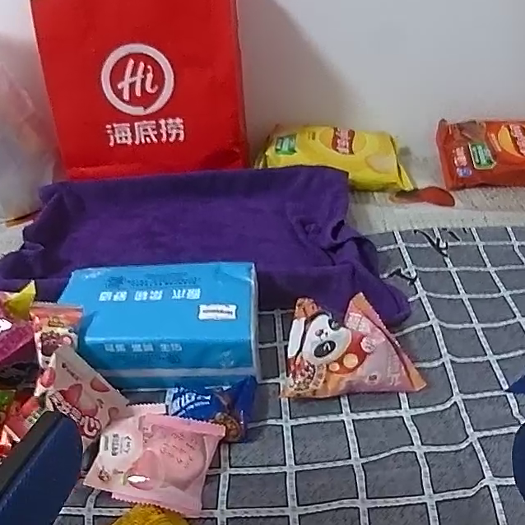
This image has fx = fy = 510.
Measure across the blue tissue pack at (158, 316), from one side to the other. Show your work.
Physical size ≈ 9.5 cm
Edge pixels: (156, 265), (162, 387)
Size in pixels = √((162 - 156)² + (387 - 265)²) = 122 px
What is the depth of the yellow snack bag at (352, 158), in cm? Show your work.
Physical size ≈ 17.0 cm
Edge pixels: (264, 148), (401, 164)
Size in pixels = √((401 - 264)² + (164 - 148)²) = 138 px
Distance from the camera = focal length × physical size / size in pixels = 510 × 17.0 / 138 = 62.8 cm
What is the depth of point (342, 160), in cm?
60.6
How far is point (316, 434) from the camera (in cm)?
33.4
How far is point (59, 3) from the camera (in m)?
0.452
